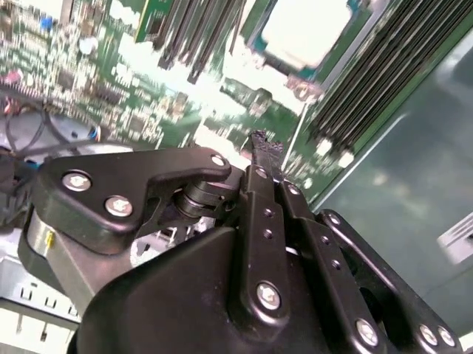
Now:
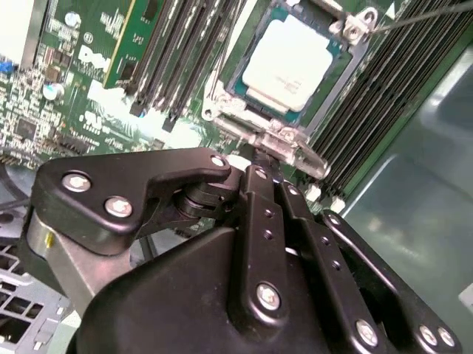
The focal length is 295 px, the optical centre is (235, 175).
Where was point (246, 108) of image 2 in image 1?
[264, 63]
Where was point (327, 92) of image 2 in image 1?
[344, 49]
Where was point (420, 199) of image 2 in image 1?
[422, 155]
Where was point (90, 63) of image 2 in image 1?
[120, 20]
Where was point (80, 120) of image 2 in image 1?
[112, 74]
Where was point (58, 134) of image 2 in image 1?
[94, 86]
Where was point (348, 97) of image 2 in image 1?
[365, 54]
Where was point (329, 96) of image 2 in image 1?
[346, 53]
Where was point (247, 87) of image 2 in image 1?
[267, 43]
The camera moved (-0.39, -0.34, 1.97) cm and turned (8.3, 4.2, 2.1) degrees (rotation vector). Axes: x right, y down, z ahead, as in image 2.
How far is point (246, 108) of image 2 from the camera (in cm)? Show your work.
Same point in image 1: (264, 63)
Lens distortion: small
Corrected for the turn = (264, 63) rotated by (-8.3, -4.2, -2.1) degrees = (238, 109)
Parallax in x = 238 − 246 = -8 px, too small to triangulate
Depth ≈ 18.4 cm
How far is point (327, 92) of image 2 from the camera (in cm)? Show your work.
Same point in image 1: (344, 49)
Lens distortion: small
Corrected for the turn = (344, 49) rotated by (-8.3, -4.2, -2.1) degrees = (312, 96)
Parallax in x = 312 − 327 = -15 px
Pixels from centre = 312 − 235 = 77 px
Depth = (focal length × move right − pixels from centre × move ahead) / parallax = (295 × (-0.39) − 77 × 1.97) / (-15) = (-115.05 − 151.69) / (-15) = -266.74 / (-15) = 17.8 cm
